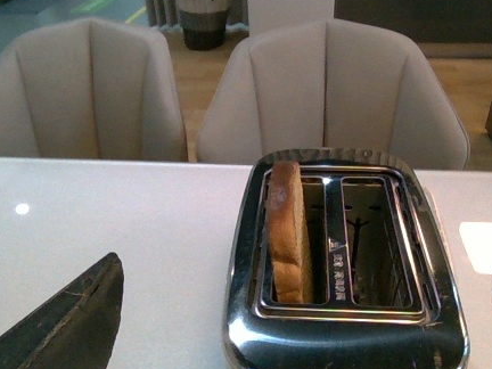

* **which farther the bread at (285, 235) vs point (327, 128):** Point (327, 128).
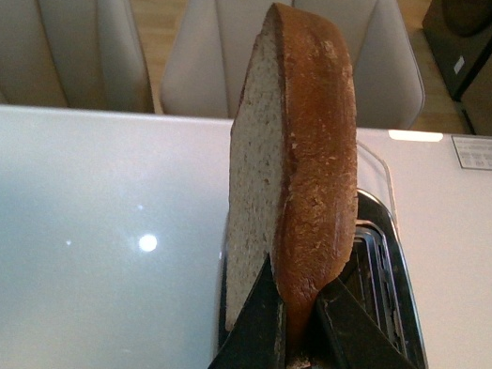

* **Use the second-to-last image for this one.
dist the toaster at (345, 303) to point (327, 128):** 669 mm.
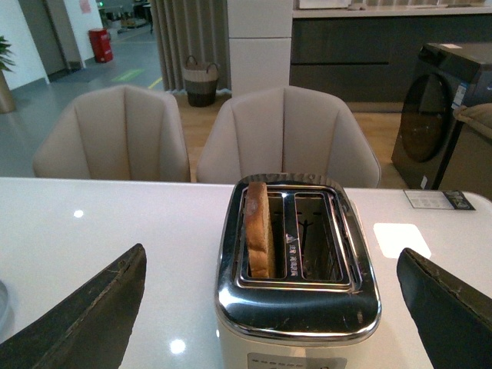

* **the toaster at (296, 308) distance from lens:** 259 mm.
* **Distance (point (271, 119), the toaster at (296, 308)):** 715 mm.
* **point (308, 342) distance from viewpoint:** 242 mm.
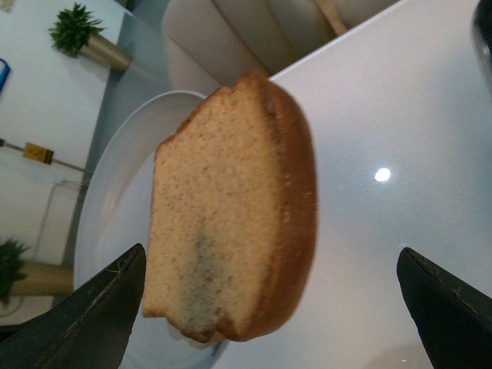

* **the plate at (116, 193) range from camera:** 285 mm.
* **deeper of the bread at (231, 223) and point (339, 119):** Point (339, 119).
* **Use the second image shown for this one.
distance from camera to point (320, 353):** 80 mm.
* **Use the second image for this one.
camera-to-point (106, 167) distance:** 590 mm.
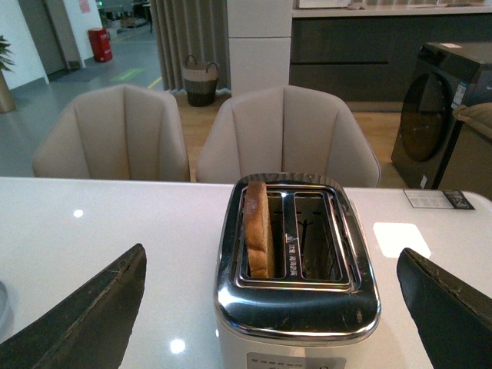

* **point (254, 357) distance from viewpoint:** 261 mm.
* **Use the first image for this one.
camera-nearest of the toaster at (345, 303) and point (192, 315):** The toaster at (345, 303).
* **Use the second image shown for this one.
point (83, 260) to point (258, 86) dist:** 465 mm.
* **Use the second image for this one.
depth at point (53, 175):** 578 mm.
